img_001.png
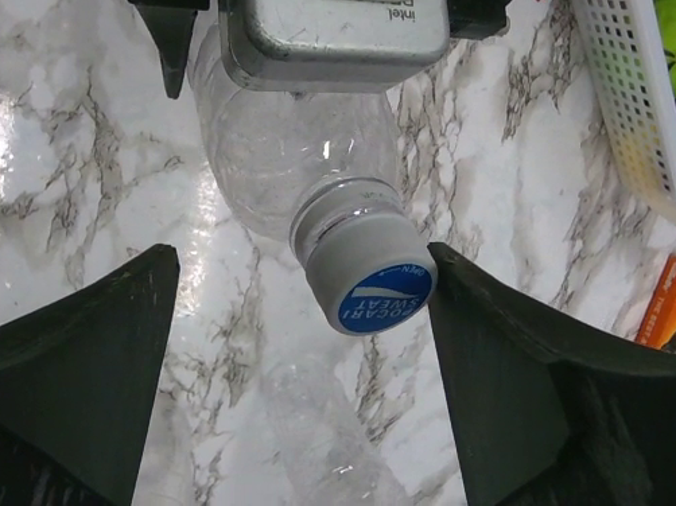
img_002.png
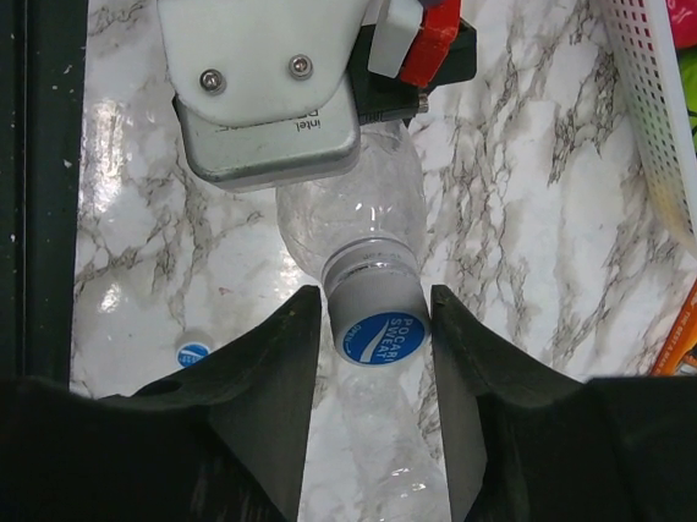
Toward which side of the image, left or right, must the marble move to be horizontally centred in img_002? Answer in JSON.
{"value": "left"}
